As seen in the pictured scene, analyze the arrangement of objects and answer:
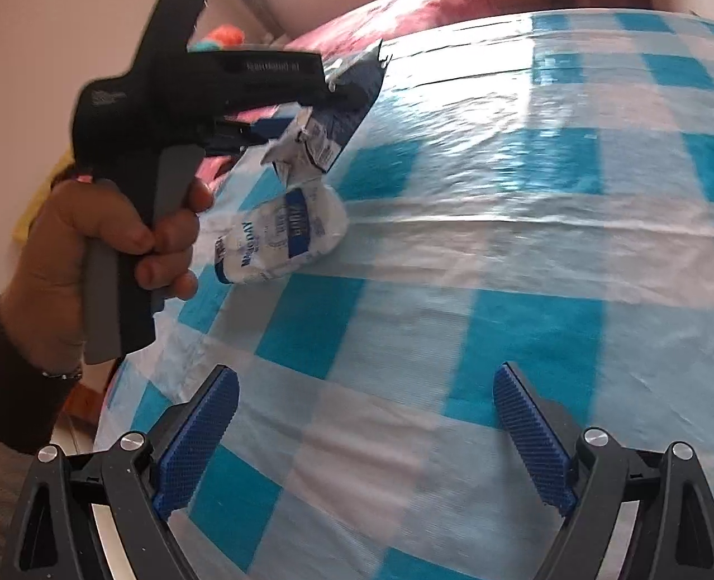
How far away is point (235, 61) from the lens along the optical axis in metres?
0.125

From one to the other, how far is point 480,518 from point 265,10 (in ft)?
11.121

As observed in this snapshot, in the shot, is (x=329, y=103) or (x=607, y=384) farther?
(x=329, y=103)

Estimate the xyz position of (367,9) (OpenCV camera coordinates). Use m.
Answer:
(0.036, -1.351, 1.255)

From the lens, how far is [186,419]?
0.085 metres

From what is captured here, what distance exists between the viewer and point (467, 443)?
0.118 meters

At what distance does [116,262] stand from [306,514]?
5.78 inches

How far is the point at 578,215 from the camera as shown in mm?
137

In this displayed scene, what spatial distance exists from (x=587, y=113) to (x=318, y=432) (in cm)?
24.2

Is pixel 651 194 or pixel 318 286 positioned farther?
pixel 318 286

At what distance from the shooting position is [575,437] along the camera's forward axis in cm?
6.9

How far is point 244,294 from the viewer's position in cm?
23.7

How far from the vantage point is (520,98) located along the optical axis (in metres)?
0.197

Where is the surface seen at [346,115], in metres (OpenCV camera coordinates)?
(-0.008, -0.114, 0.206)

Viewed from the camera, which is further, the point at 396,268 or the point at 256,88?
the point at 396,268

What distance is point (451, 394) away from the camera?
0.131 meters

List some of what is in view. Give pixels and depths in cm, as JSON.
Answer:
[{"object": "carton", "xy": [333, 128], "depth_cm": 20.4}]

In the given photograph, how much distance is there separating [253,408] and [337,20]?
1.951m
